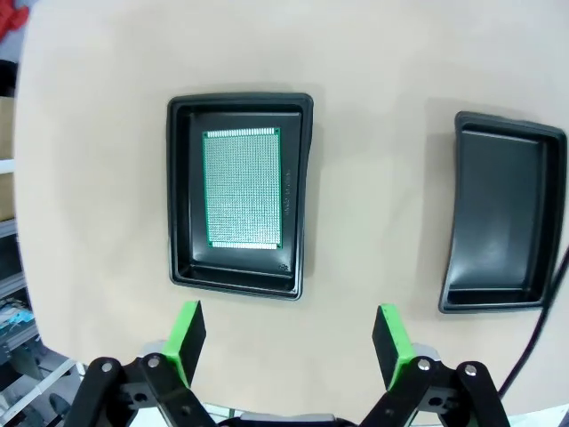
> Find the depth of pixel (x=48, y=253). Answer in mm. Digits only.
379
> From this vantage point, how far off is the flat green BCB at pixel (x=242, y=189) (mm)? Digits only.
312
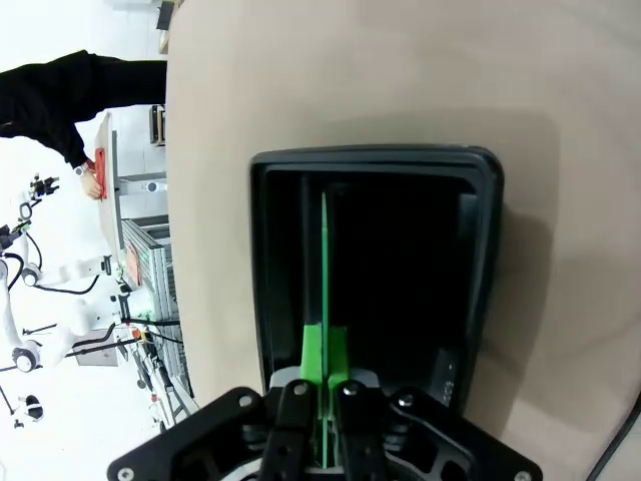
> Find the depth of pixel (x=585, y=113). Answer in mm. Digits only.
85
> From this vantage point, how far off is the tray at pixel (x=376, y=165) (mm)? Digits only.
123
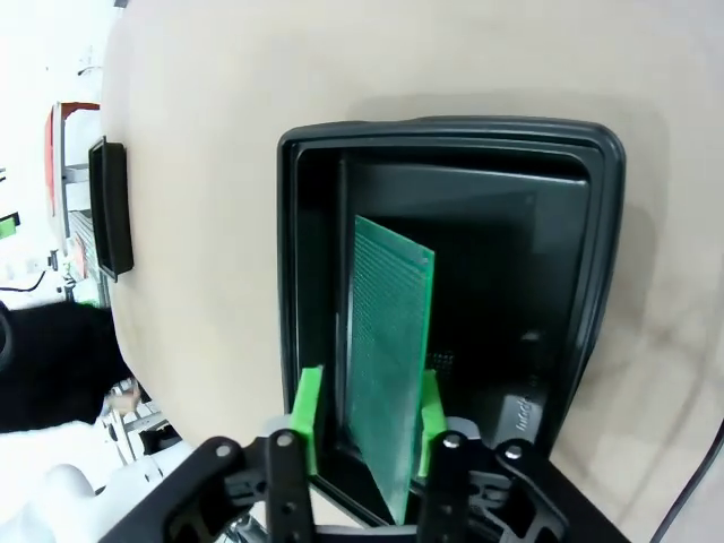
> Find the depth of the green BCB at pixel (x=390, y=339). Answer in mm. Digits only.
154
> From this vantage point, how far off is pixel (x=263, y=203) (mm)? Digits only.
241
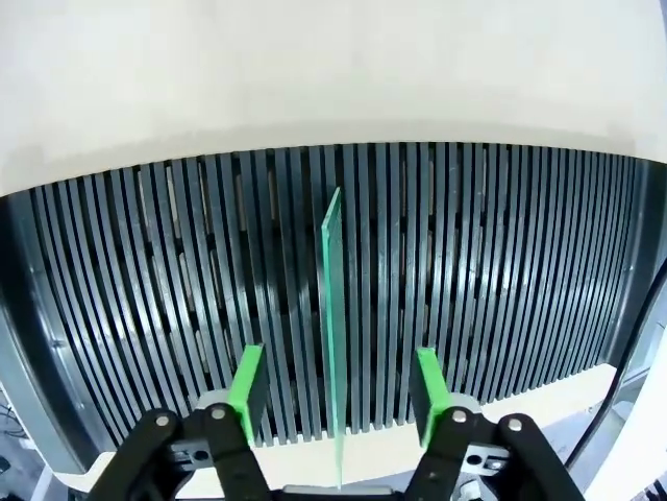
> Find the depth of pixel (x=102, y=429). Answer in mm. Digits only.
192
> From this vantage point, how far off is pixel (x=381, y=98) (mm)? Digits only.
184
